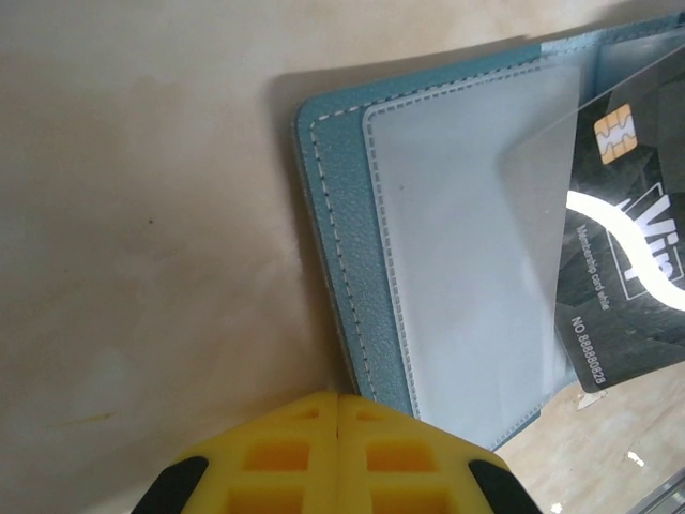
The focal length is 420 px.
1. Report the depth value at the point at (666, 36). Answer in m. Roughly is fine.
0.10 metres
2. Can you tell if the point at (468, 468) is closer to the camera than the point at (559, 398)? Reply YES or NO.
YES
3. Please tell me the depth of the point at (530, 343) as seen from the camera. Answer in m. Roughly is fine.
0.12 metres
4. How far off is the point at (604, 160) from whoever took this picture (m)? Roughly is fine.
0.10 metres
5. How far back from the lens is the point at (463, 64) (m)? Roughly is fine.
0.08 metres
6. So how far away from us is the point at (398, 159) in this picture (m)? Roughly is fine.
0.08 metres
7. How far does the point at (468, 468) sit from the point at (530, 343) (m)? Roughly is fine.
0.07 metres
